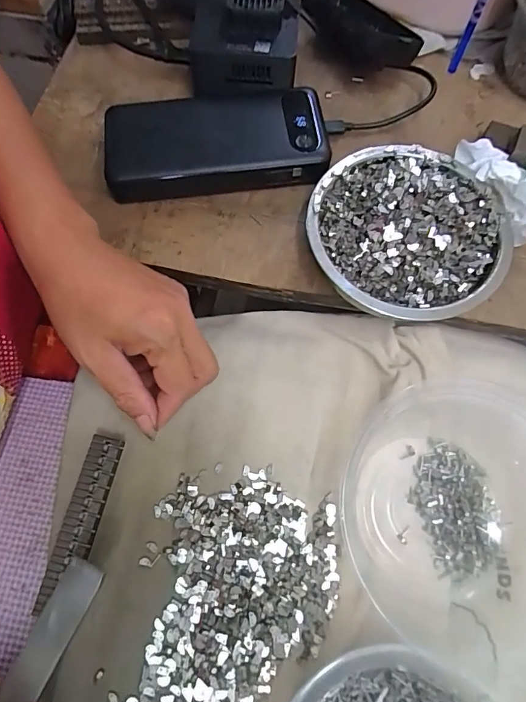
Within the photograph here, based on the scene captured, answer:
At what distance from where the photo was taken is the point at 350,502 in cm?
26.8

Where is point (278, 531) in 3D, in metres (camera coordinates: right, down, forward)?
(0.008, 0.103, 0.250)

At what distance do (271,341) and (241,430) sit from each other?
0.069 meters

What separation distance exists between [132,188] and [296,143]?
0.383 ft

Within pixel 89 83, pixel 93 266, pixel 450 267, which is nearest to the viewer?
pixel 93 266

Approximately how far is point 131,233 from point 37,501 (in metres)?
0.184

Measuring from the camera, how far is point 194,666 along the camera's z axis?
22.9 cm

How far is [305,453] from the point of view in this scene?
0.893ft

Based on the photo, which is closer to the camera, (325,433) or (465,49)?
(325,433)

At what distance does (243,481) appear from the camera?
0.860 ft

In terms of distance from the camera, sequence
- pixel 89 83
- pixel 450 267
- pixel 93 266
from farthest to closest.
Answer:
1. pixel 89 83
2. pixel 450 267
3. pixel 93 266

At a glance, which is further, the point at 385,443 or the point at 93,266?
the point at 385,443

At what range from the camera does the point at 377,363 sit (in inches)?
11.24

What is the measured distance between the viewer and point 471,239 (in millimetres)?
271

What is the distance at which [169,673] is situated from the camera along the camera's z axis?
0.228 m

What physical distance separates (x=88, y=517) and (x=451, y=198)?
29.5 cm

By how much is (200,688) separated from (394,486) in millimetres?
154

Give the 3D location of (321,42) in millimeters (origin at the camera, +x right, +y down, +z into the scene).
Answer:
(45, -247, 336)

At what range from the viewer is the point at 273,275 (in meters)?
0.282

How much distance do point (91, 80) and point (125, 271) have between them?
0.737 feet

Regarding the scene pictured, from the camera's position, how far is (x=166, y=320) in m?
0.220

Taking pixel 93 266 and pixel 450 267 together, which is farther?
pixel 450 267

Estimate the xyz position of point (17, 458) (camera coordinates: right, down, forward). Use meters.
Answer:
(-0.157, 0.067, 0.264)
